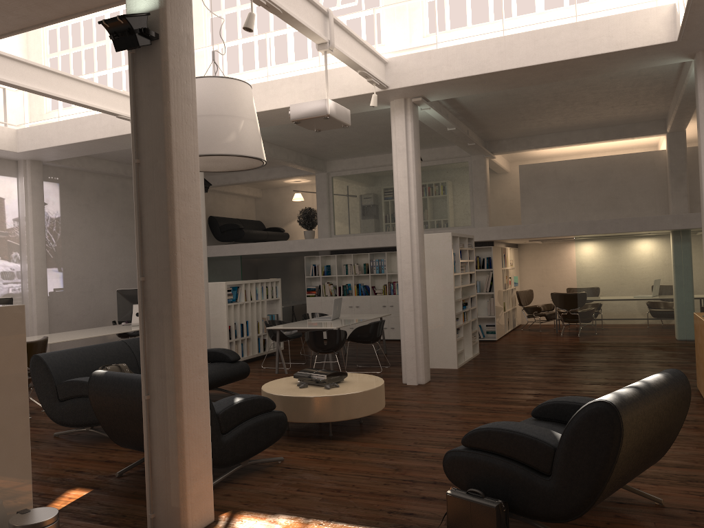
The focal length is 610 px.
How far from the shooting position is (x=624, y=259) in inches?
577

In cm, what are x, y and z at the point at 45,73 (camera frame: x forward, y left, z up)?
(960, 484, 301)

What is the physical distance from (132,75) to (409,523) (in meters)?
4.24

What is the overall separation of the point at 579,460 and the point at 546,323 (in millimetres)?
16227

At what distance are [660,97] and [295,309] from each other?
14661mm

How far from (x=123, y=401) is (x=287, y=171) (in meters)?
13.7

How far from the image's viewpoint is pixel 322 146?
16.0m

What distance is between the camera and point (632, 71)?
10779mm

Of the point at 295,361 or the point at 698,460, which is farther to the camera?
the point at 295,361

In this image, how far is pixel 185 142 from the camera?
16.4 ft

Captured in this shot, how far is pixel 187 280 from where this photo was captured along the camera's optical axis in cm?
493

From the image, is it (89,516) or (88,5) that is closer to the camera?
(89,516)

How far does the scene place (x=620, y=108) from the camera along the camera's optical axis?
13.4 meters

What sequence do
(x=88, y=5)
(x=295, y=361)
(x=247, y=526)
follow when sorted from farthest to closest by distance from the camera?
(x=295, y=361) > (x=88, y=5) > (x=247, y=526)

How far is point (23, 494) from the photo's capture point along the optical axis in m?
4.47

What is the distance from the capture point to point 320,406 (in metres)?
7.27

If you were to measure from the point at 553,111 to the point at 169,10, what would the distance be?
10.5 meters

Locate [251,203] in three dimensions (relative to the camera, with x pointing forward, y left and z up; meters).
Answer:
(23.85, 3.91, 2.35)

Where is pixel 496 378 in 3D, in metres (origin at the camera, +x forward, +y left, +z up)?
(10.87, -2.58, -2.04)

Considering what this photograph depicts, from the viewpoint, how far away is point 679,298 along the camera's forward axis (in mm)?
14187

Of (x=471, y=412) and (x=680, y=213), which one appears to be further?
(x=680, y=213)

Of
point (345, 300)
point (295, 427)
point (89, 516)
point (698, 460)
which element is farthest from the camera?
point (345, 300)

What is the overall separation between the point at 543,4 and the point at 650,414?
8.01 meters
